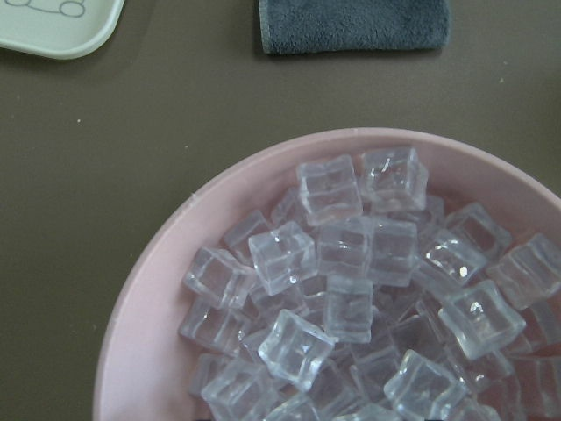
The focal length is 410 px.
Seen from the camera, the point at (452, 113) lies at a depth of 10.3 inches.
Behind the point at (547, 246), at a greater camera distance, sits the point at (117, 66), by 4.5 inches.
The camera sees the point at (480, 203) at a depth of 6.7 inches.
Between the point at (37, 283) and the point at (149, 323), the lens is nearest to the point at (149, 323).
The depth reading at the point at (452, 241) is 6.9 inches.
